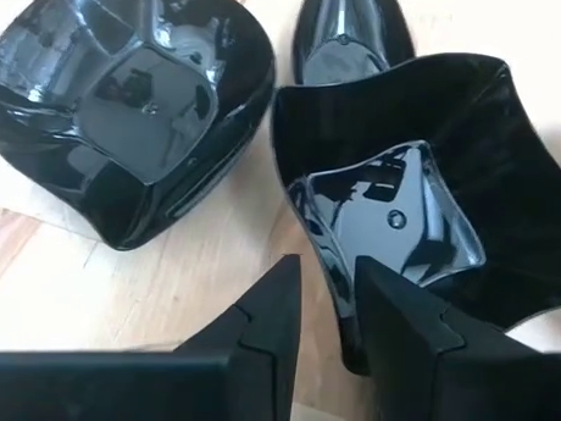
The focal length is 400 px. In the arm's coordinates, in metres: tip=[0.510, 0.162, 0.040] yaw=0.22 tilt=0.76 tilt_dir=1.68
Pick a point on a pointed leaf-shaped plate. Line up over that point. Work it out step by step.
Pointed leaf-shaped plate: pixel (342, 31)
Going straight down, the gripper lands at: (311, 290)
Error right in the picture ≈ 0.011 m
Error up in the picture ≈ 0.099 m
Picture right, in the arm's axes = (cos(yaw), sin(yaw)) = (cos(0.22), sin(0.22)) = (0.976, 0.218)
Picture up, in the arm's axes = (-sin(yaw), cos(yaw)) = (-0.218, 0.976)
Move = error right * picture right + error up * picture up = 0.011 * (0.976, 0.218) + 0.099 * (-0.218, 0.976) = (-0.011, 0.099) m
New position = tip + move = (0.510, 0.162) + (-0.011, 0.099) = (0.499, 0.261) m
Length of the move = sqrt((-0.011)^2 + 0.099^2) = 0.100 m
Lined up to begin with (within 0.02 m)? 0.100 >= 0.02, so no
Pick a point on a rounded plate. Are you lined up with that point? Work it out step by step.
Rounded plate: pixel (126, 104)
Going straight down, the gripper lands at: (311, 290)
Error right in the picture ≈ -0.067 m
Error up in the picture ≈ 0.059 m
Picture right, in the arm's axes = (cos(yaw), sin(yaw)) = (cos(0.22), sin(0.22)) = (0.976, 0.218)
Picture up, in the arm's axes = (-sin(yaw), cos(yaw)) = (-0.218, 0.976)
Move = error right * picture right + error up * picture up = -0.067 * (0.976, 0.218) + 0.059 * (-0.218, 0.976) = (-0.078, 0.043) m
New position = tip + move = (0.510, 0.162) + (-0.078, 0.043) = (0.432, 0.205) m
Length of the move = sqrt((-0.078)^2 + 0.043^2) = 0.089 m
Lined up (within 0.02 m)? 0.089 >= 0.02, so no
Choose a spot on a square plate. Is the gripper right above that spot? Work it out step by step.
Square plate: pixel (435, 214)
Going straight down, the gripper lands at: (311, 290)
Error right in the picture ≈ 0.040 m
Error up in the picture ≈ 0.023 m
Picture right, in the arm's axes = (cos(yaw), sin(yaw)) = (cos(0.22), sin(0.22)) = (0.976, 0.218)
Picture up, in the arm's axes = (-sin(yaw), cos(yaw)) = (-0.218, 0.976)
Move = error right * picture right + error up * picture up = 0.040 * (0.976, 0.218) + 0.023 * (-0.218, 0.976) = (0.034, 0.031) m
New position = tip + move = (0.510, 0.162) + (0.034, 0.031) = (0.544, 0.193) m
Length of the move = sqrt(0.034^2 + 0.031^2) = 0.046 m
Lined up (within 0.02 m)? 0.046 >= 0.02, so no
